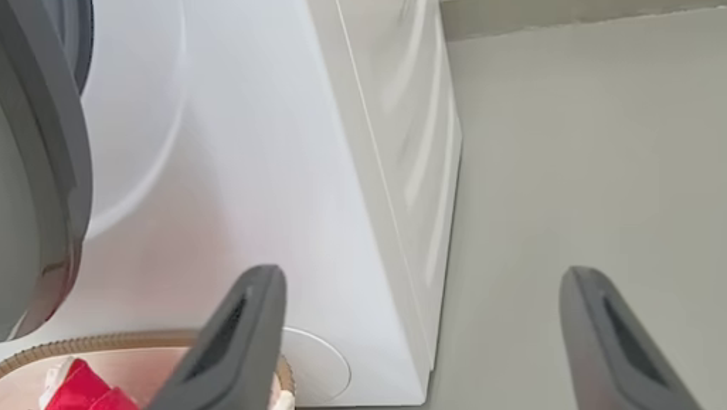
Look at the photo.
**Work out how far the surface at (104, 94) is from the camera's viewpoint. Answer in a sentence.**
The z-distance from the camera to the surface at (104, 94) is 0.463 m.

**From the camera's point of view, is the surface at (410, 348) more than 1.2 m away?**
no

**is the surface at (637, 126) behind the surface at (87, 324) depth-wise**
yes

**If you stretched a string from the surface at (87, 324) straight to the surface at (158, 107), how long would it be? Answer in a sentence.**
From the surface at (87, 324) to the surface at (158, 107) it is 0.233 m.

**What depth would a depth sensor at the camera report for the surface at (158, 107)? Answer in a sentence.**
In this image, the depth of the surface at (158, 107) is roughly 0.455 m.

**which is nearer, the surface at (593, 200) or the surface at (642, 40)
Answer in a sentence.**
Of the surface at (593, 200) and the surface at (642, 40), the lower depth value goes to the surface at (593, 200).

